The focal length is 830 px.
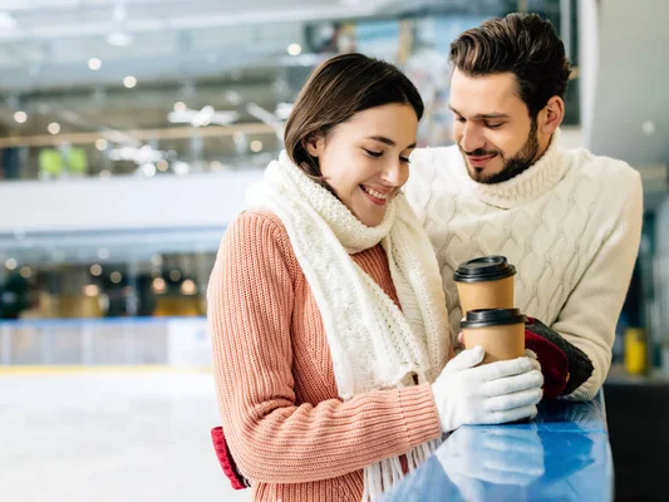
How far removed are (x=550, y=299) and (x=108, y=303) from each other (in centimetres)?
1654

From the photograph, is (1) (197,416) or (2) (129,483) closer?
(2) (129,483)

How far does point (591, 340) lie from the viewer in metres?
1.76

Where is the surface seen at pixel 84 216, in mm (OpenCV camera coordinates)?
(-5089, -703, 16949)

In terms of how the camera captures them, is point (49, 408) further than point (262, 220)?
Yes

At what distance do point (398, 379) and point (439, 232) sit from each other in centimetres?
58

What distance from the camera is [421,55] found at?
15.3m

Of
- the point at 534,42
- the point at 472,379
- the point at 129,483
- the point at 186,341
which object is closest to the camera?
the point at 472,379

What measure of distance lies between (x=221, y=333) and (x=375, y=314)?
283 millimetres

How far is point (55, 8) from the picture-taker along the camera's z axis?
14.6m

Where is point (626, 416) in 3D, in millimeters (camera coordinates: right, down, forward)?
(3431, 1937, 9706)

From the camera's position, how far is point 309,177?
1612 mm

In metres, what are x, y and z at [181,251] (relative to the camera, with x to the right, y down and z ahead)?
(-3.12, 0.01, 16.92)

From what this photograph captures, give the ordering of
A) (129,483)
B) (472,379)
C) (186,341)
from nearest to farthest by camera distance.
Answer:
(472,379) → (129,483) → (186,341)

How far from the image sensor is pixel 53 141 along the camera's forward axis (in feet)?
60.9

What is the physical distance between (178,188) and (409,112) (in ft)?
50.4

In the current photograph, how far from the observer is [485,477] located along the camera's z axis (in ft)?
3.12

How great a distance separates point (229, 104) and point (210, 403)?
29.4ft

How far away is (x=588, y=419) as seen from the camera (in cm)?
132

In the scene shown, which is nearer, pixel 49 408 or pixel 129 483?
pixel 129 483

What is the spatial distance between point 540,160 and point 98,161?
16.8 metres

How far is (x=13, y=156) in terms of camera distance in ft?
60.8

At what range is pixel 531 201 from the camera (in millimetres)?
1987
